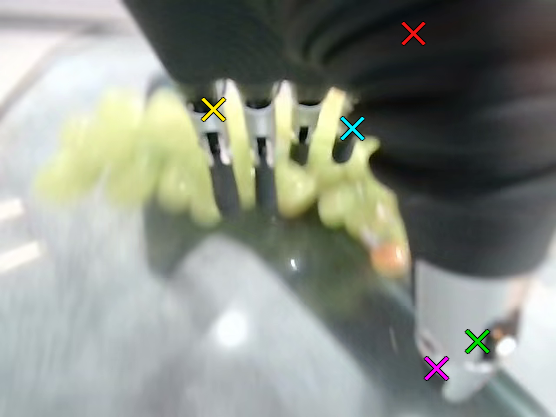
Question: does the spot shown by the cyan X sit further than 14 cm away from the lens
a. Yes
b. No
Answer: b. No

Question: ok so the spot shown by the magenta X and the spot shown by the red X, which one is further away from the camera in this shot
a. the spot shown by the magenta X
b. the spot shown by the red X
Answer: a. the spot shown by the magenta X

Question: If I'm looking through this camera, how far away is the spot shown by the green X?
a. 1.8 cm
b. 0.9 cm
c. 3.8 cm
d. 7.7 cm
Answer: d. 7.7 cm

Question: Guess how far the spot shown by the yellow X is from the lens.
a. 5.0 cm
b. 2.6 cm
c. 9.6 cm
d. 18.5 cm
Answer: c. 9.6 cm

